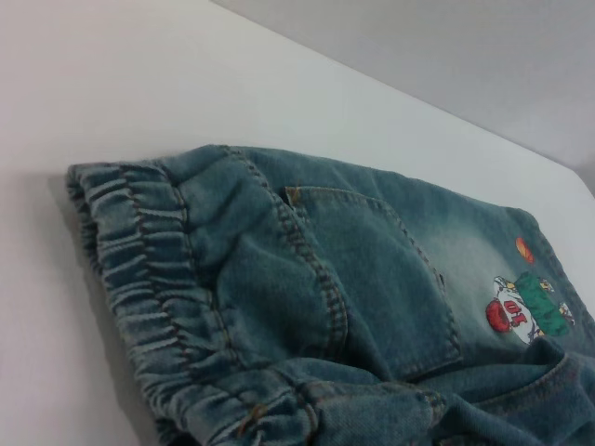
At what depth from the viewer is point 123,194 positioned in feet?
0.789

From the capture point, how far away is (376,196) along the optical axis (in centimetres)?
41.4

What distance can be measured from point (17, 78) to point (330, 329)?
0.619ft

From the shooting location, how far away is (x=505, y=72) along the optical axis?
578mm

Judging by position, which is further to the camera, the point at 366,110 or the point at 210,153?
the point at 366,110

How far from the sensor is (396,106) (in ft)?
1.771

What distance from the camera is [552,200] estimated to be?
2.375 feet

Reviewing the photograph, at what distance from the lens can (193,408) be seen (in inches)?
8.34

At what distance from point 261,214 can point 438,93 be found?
0.355 meters

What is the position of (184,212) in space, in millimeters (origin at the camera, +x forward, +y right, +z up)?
(263, -50, 7)

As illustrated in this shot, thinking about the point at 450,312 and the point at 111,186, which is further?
the point at 450,312

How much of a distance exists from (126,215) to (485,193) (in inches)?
17.11

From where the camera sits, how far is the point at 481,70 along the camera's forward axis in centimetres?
56.2

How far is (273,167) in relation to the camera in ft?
1.107

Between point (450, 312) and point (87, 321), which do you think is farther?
point (450, 312)

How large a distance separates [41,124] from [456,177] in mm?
401

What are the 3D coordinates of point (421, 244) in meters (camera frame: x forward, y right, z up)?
(0.426, 0.097, -0.014)

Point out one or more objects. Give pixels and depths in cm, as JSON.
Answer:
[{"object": "gathered waist", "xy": [139, 269], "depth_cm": 23.5}, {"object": "back pocket", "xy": [372, 269], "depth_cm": 35.8}]
